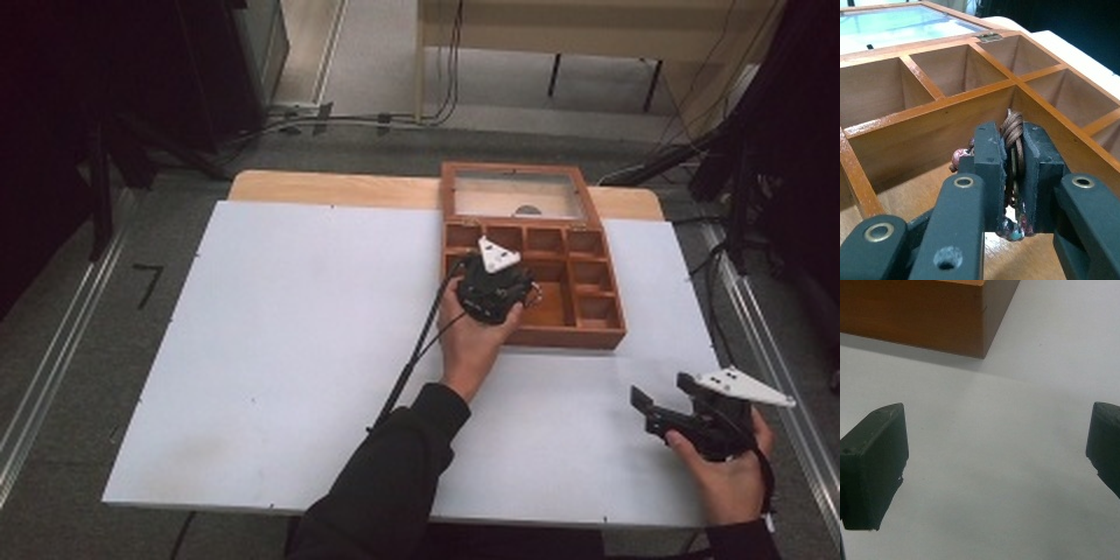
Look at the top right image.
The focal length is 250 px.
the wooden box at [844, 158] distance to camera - 5 in
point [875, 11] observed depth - 13 in
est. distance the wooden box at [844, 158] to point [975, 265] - 4 in
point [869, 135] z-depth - 5 in
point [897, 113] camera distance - 6 in
